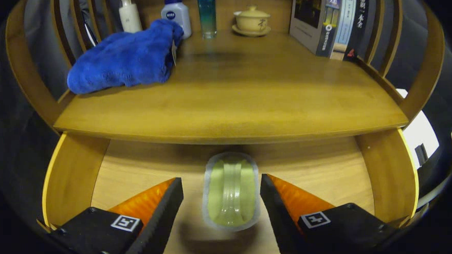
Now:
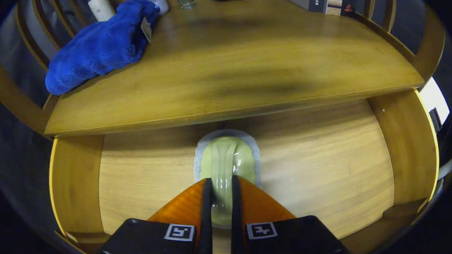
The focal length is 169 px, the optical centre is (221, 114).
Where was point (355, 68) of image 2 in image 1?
[346, 110]
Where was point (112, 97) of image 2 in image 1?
[136, 109]
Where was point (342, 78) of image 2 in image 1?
[334, 118]
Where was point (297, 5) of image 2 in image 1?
[306, 48]
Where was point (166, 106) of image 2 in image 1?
[190, 126]
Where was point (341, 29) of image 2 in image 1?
[340, 74]
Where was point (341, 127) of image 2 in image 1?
[329, 160]
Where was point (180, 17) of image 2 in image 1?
[200, 45]
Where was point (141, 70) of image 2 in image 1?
[167, 90]
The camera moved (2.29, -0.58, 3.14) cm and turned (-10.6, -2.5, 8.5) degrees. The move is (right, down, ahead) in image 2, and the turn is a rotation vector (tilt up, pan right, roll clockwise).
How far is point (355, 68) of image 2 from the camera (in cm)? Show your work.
Same point in image 1: (346, 110)
Lens distortion: too large to triangulate
Depth by eye ≈ 12.7 cm
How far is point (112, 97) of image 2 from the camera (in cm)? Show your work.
Same point in image 1: (136, 109)
Lens distortion: too large to triangulate
Depth by eye ≈ 15.9 cm
